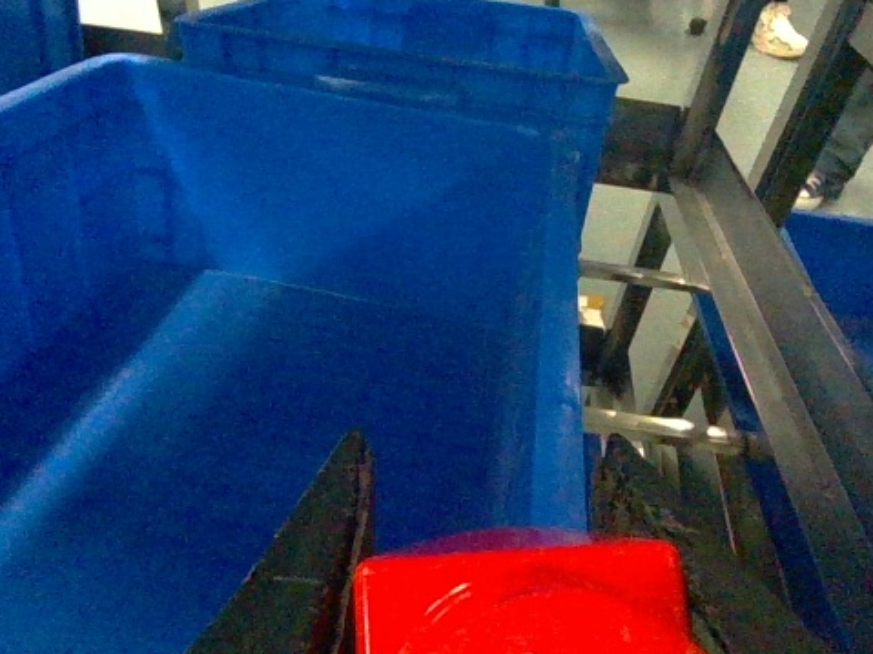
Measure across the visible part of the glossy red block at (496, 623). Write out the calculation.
True size ≈ 3.2 cm
Edges: (356, 623), (689, 623)
Size in the image = 689 − 356 = 333 px
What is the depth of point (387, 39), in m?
0.909
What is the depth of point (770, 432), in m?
0.497
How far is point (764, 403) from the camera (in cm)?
52.4
